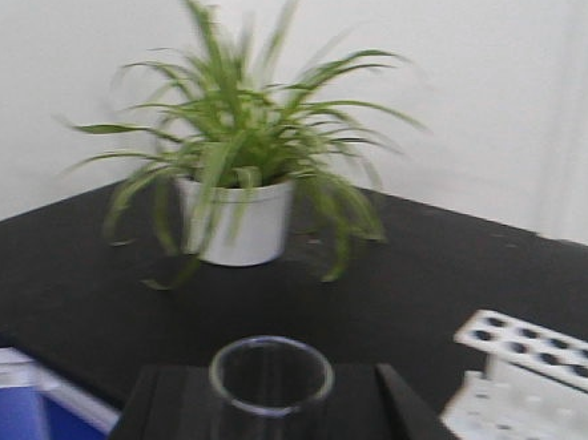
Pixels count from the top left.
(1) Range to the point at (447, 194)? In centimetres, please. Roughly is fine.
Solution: 121 cm
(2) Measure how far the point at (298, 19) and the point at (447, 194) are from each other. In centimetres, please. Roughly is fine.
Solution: 43 cm
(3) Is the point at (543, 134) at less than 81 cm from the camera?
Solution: no
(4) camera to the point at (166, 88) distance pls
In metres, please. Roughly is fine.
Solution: 1.32 m
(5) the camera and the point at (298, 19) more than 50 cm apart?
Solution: yes
